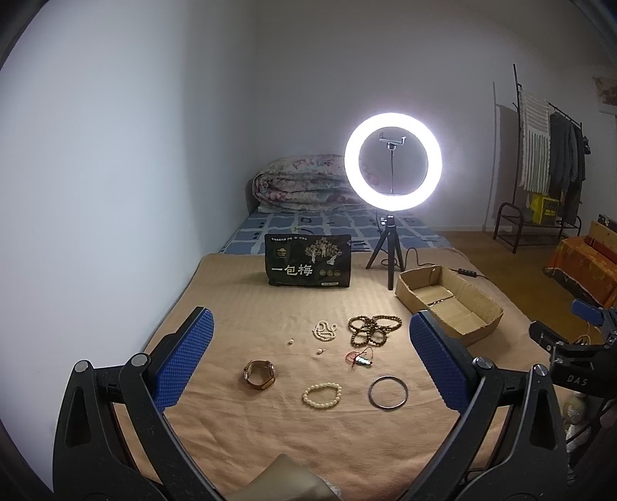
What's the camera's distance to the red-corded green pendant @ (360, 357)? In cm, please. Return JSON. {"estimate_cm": 41.2}
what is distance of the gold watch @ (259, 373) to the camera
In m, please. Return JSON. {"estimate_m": 0.382}
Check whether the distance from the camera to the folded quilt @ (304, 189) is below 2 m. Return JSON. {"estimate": true}
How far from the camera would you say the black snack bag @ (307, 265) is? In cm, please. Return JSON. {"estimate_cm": 64.3}
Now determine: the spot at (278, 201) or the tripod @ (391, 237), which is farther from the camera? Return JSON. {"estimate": "spot at (278, 201)"}
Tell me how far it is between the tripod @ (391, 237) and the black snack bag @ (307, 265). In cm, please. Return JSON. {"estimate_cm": 24.6}
